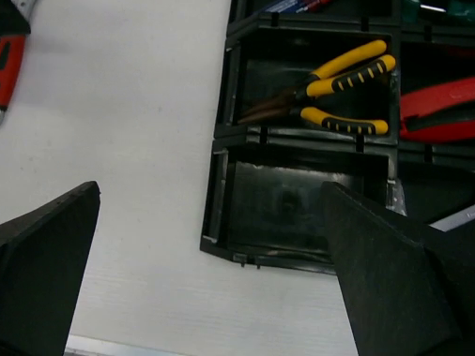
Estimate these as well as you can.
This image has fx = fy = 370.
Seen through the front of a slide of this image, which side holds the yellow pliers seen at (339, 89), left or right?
right

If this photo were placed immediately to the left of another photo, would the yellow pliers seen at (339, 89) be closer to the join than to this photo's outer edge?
yes

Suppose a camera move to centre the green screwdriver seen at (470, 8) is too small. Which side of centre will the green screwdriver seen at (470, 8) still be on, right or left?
right

